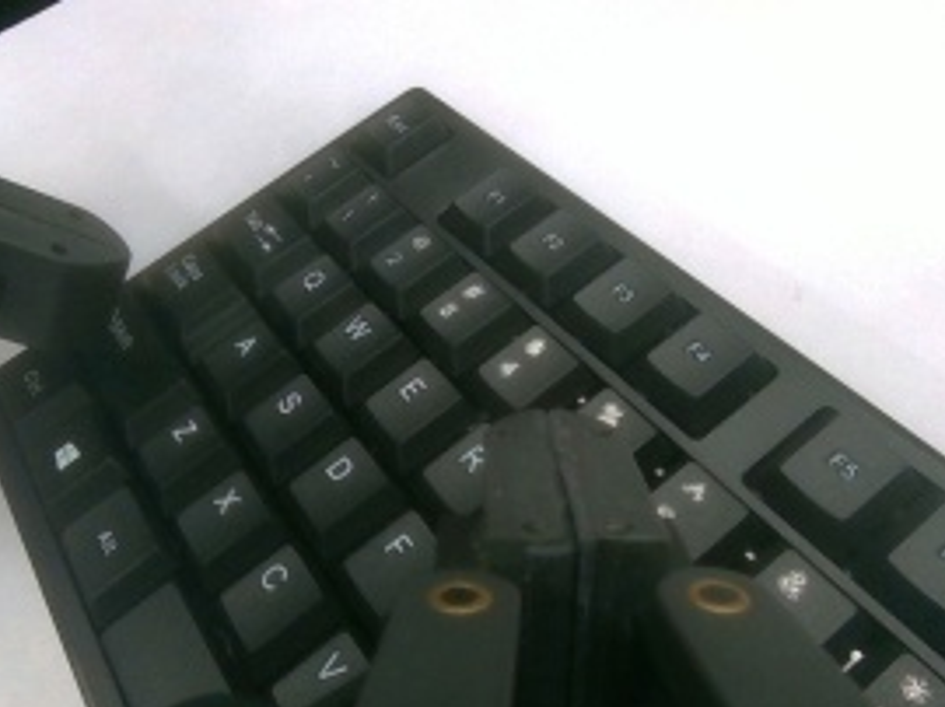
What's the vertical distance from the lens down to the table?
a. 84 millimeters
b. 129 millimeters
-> b
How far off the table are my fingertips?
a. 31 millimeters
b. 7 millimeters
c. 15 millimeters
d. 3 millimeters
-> a
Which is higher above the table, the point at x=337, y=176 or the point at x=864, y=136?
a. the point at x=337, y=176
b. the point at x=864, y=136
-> a
